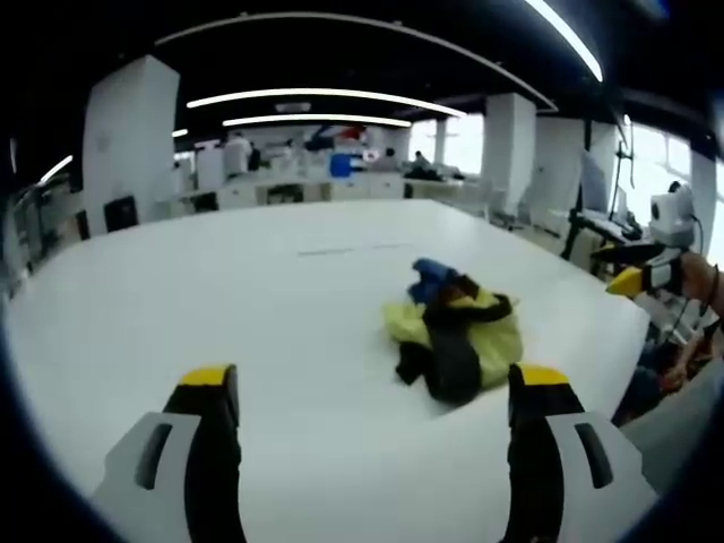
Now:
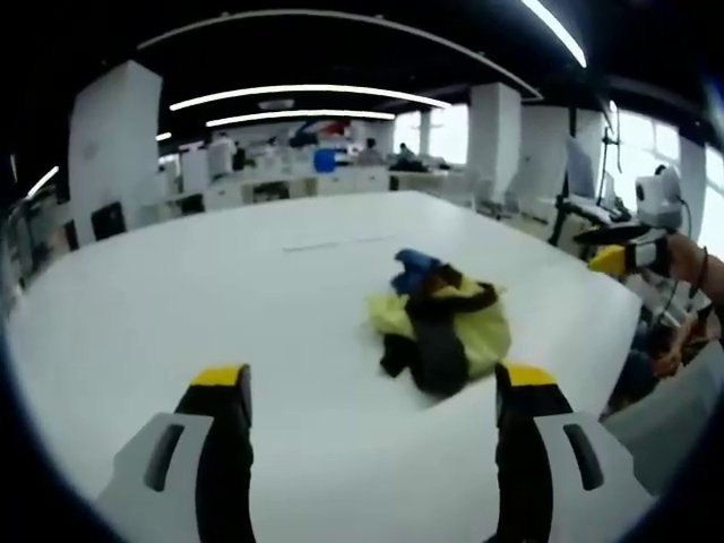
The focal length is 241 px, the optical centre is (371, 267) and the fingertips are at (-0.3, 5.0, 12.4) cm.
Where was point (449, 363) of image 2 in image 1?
[463, 372]
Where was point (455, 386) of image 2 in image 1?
[468, 395]
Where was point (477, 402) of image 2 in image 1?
[490, 411]
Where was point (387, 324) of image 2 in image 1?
[403, 332]
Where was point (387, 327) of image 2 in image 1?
[403, 335]
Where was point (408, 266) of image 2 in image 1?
[425, 275]
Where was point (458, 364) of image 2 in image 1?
[472, 374]
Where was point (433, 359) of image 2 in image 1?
[446, 367]
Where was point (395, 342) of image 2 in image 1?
[411, 350]
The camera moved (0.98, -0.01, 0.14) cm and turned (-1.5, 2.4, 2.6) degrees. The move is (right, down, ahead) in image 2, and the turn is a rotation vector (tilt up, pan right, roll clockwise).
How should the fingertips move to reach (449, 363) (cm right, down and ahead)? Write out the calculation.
Same point in image 1: (463, 372)
Lens distortion: too large to triangulate
Estimated depth ≈ 20.3 cm
Right of the camera ≈ 7.3 cm
Down from the camera ≈ 9.0 cm
Offset = (right, down, depth) - fingertips = (7.3, 9.0, 20.3) - (-0.3, 5.0, 12.4) = (7.6, 4.0, 7.9) cm
Would closing now pinch that exact spot? no
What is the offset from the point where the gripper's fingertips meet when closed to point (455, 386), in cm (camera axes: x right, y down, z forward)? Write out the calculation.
Same point in image 1: (468, 395)
Lens distortion: too large to triangulate
Estimated depth ≈ 20.3 cm
Right of the camera ≈ 8.2 cm
Down from the camera ≈ 11.5 cm
Offset = (right, down, depth) - fingertips = (8.2, 11.5, 20.3) - (-0.3, 5.0, 12.4) = (8.5, 6.5, 7.9) cm
Would closing now pinch that exact spot? no
